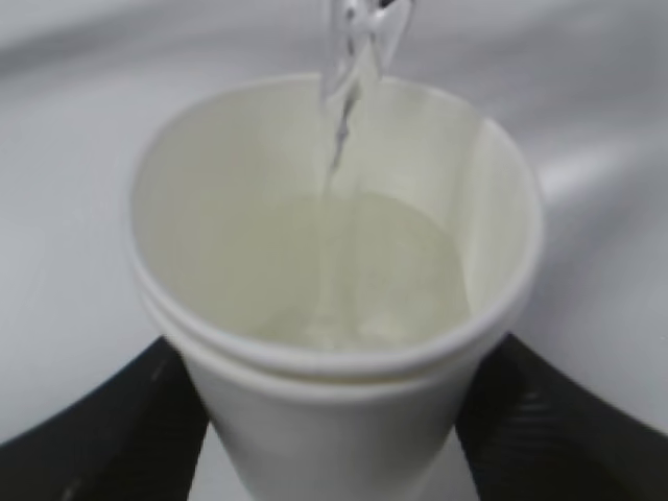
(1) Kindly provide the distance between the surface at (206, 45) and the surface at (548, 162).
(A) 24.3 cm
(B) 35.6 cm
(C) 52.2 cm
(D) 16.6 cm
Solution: (A) 24.3 cm
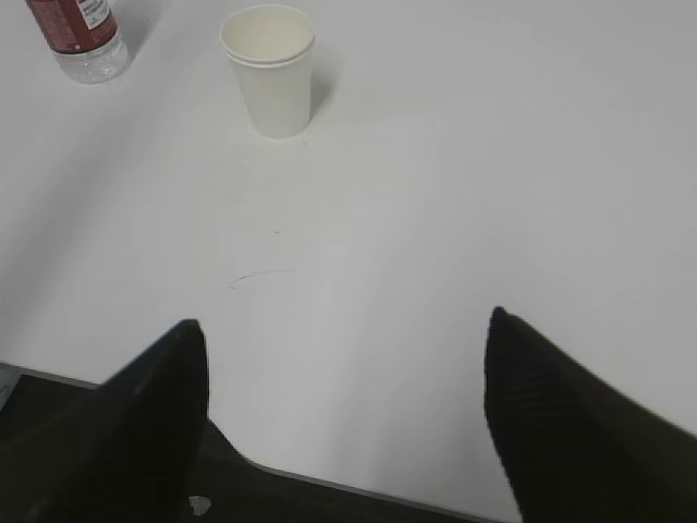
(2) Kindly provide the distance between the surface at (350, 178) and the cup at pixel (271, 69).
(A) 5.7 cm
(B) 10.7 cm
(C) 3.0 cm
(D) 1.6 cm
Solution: (B) 10.7 cm
